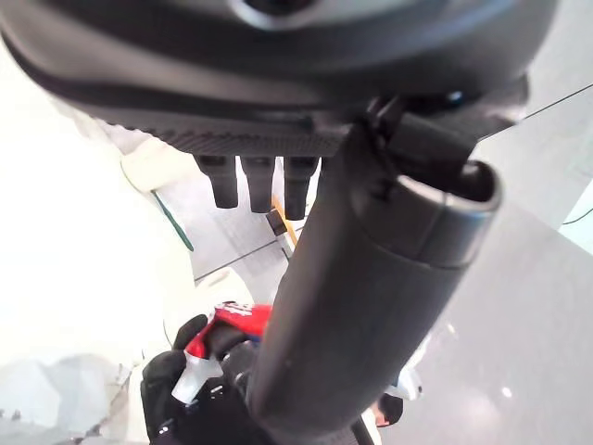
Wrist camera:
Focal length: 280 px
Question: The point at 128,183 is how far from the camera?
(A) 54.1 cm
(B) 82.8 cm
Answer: A

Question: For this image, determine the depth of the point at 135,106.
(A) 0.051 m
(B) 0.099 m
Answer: A

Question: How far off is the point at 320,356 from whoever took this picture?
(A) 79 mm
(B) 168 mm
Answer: A

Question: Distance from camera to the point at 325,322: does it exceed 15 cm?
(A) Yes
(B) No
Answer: B

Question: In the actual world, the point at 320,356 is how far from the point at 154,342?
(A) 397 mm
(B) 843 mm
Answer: A

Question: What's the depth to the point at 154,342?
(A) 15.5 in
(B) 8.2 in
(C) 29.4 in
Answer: A

